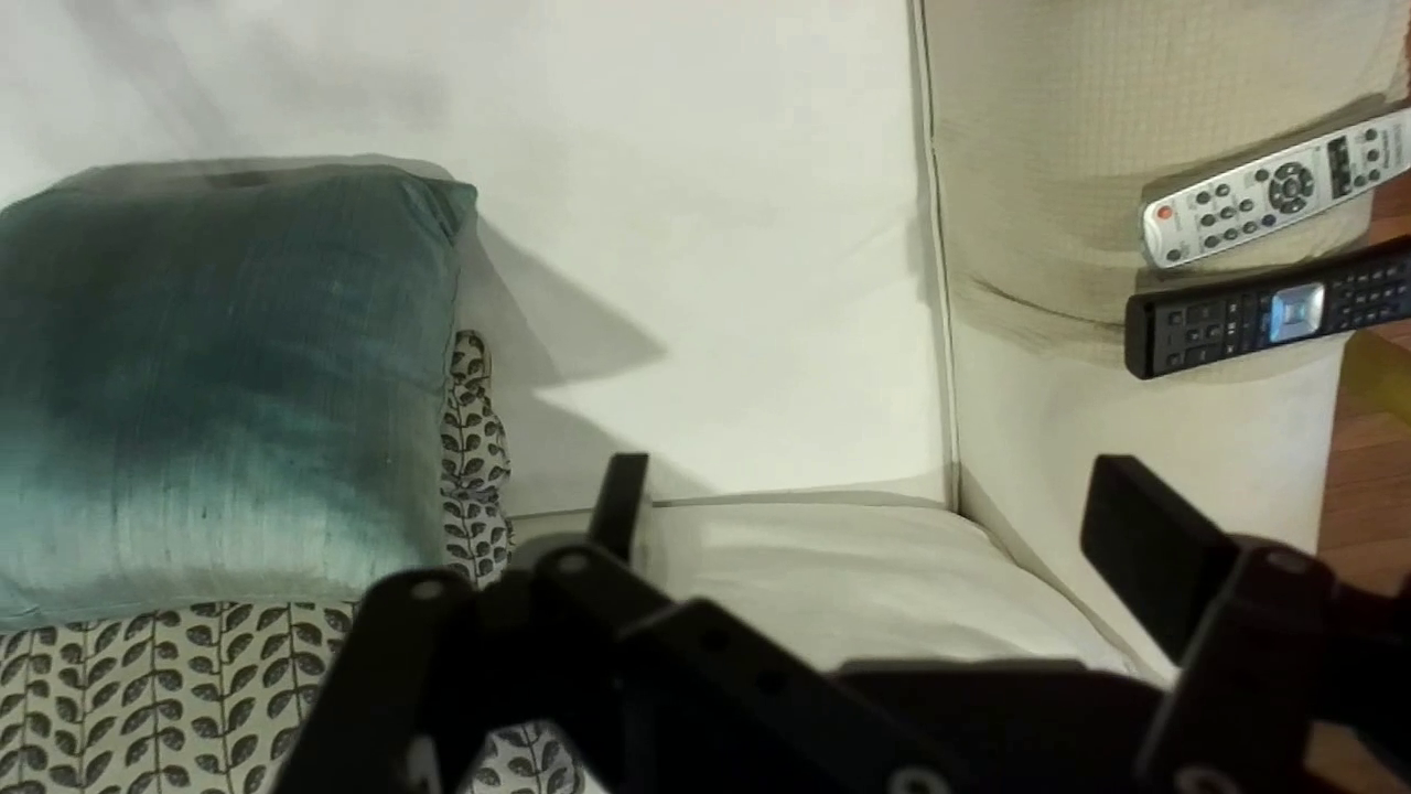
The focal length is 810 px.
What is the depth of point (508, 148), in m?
0.659
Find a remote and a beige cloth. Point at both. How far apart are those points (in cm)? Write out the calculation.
Remote: at (1197, 326), depth ≈ 47.9 cm
Beige cloth: at (1095, 92), depth ≈ 48.9 cm
Gap in the image plane ≈ 15.3 cm
Depth gap = 48.9 - 47.9 = 1.0 cm
Straight-line distance = √(gap in the image plane² + depth gap²) = √(15.3² + 1.0²) = 15.3 cm
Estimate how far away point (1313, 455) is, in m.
0.579
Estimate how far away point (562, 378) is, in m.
0.758
